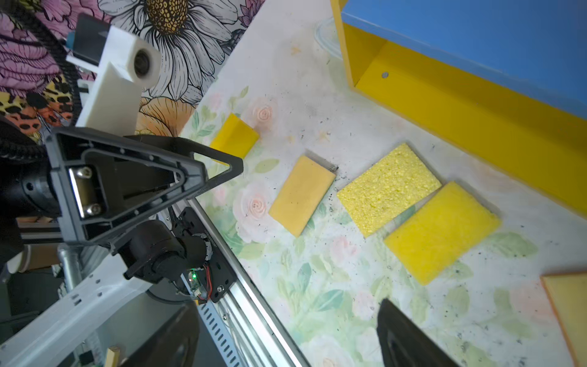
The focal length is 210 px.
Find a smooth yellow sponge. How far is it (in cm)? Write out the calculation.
Position in the image: (235, 139)
Edges: (220, 129), (249, 150)
Span in pixels = √((249 − 220)² + (150 − 129)²) = 36 px
True span ≈ 6.8 cm
Depth = focal length × true span ÷ span in pixels = 210 × 6.8 ÷ 36 = 39.7 cm
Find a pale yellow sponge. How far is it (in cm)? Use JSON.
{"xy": [398, 181], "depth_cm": 29.3}
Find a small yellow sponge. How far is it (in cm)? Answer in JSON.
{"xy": [453, 222], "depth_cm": 25.9}
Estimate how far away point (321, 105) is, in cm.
37.2
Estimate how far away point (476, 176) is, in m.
0.271
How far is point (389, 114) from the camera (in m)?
0.324
